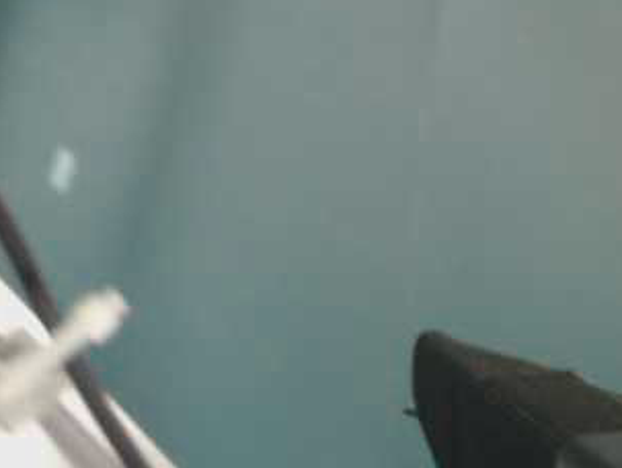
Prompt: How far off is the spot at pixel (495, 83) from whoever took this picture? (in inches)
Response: 18in.

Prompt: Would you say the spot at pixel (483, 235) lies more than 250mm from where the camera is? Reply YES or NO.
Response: YES.

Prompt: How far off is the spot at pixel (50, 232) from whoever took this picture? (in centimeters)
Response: 35cm.

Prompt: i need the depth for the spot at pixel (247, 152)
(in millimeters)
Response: 396mm.

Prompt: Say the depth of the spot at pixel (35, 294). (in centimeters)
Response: 30cm.

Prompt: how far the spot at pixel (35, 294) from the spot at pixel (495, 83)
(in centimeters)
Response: 22cm.

